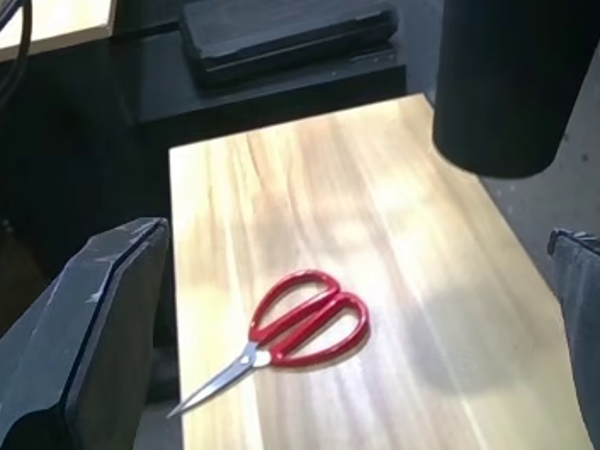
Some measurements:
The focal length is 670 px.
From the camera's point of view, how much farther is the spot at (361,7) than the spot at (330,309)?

54.5 cm

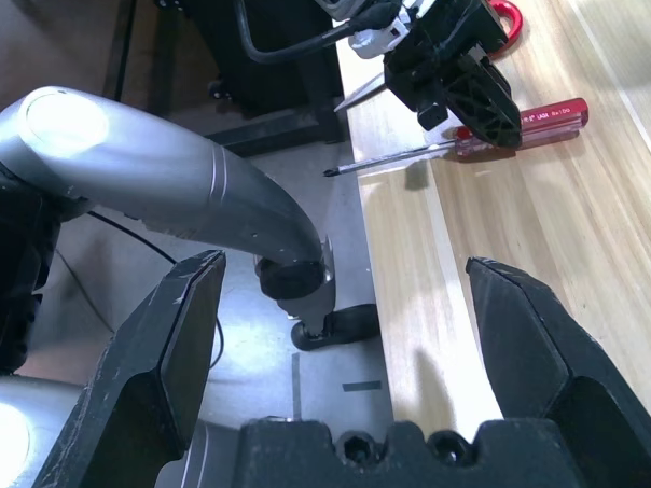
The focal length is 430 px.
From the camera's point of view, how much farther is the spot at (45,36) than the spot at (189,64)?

22.3 cm

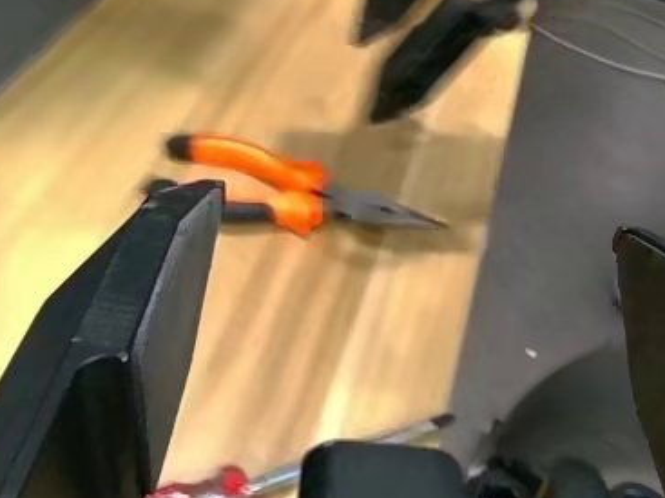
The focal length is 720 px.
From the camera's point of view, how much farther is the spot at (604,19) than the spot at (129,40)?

127.3 cm

